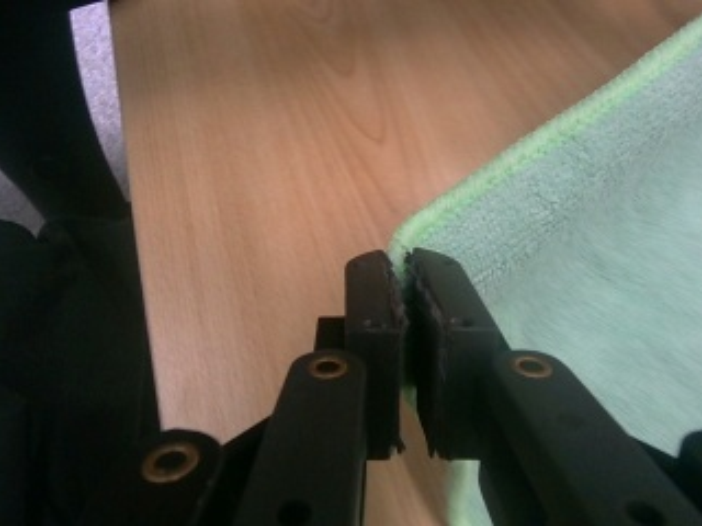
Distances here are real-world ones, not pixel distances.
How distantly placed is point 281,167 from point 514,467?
0.150 m

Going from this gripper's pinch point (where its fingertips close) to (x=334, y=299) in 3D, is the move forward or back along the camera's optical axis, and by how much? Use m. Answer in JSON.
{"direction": "forward", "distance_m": 0.050}

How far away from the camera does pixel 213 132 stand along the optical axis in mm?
199

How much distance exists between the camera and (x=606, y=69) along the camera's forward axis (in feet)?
0.642

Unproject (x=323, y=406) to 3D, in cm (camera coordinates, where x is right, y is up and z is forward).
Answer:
(-0.4, -1.9, 6.3)

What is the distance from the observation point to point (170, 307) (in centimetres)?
16.6

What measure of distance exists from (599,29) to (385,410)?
208 mm

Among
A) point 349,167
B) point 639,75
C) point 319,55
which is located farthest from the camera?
point 319,55

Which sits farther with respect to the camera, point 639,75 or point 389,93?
point 389,93

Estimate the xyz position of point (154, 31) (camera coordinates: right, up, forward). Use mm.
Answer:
(-95, 112, 230)

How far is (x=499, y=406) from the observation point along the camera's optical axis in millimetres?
65

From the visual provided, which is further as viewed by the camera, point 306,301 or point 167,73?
point 167,73

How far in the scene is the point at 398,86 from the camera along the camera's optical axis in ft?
0.660

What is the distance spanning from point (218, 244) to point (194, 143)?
0.165 ft

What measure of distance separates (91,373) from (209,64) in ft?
0.462

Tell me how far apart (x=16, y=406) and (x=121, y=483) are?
0.410 feet

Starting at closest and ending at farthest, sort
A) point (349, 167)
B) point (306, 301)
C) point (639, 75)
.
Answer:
point (639, 75)
point (306, 301)
point (349, 167)

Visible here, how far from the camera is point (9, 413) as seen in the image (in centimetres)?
14.7

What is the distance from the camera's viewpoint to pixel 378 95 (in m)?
0.200

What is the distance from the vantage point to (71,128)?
1.041 ft

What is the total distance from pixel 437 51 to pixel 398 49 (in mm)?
17

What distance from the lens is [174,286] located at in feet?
0.557

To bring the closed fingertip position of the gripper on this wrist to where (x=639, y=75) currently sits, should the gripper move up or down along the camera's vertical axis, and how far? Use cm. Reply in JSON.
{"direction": "up", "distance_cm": 5.4}

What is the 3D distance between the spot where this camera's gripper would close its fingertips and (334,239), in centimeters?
6.4

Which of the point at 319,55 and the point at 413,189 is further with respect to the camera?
the point at 319,55

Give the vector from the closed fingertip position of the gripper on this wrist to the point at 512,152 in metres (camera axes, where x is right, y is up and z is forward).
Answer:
(0.029, 0.033, 0.002)

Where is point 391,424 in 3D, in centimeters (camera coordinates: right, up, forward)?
(0.6, -2.6, 7.6)
